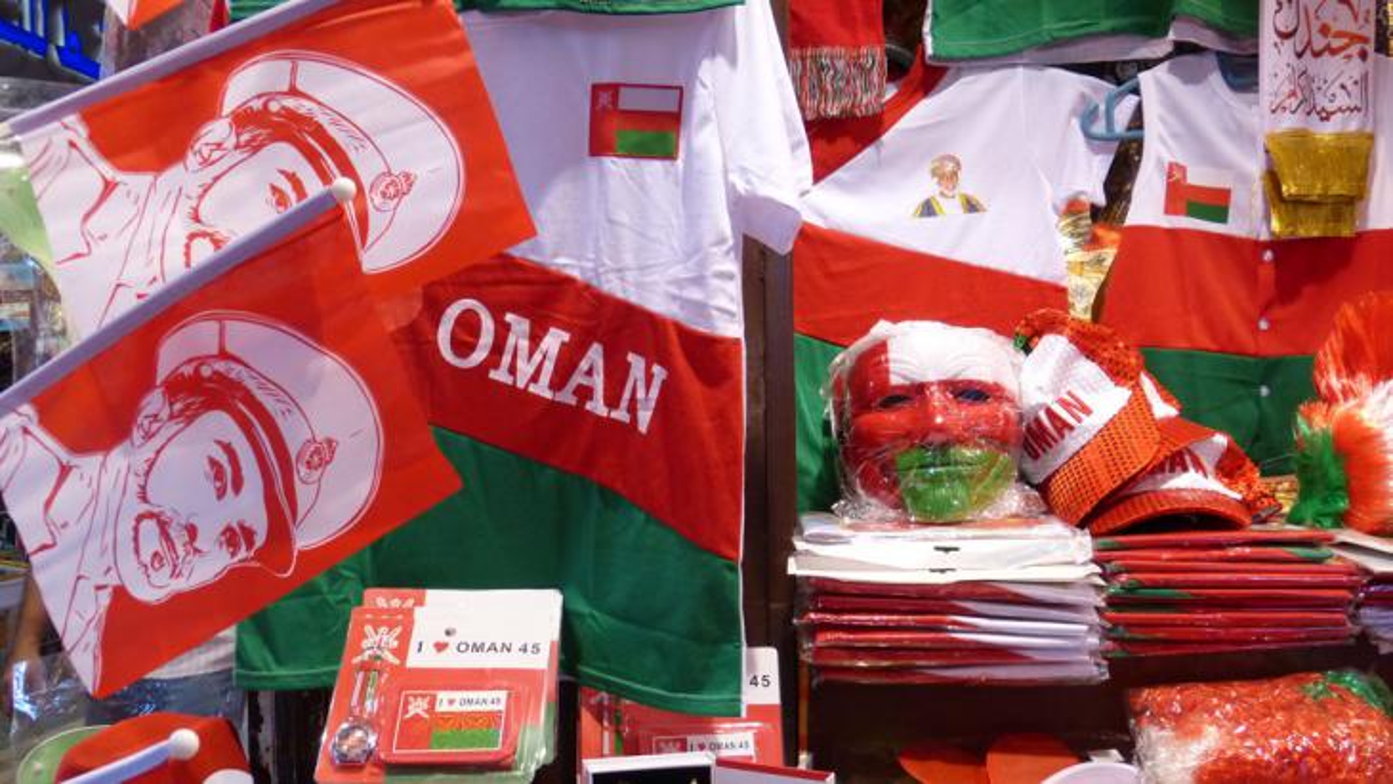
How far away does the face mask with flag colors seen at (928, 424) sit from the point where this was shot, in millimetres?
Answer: 1465
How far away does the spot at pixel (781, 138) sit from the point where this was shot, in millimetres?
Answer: 1391
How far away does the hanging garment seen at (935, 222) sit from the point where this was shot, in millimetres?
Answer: 1792
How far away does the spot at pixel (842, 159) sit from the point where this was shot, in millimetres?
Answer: 1792
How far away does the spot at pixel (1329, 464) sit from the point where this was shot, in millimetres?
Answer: 1556
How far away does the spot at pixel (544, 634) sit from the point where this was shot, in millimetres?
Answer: 1310
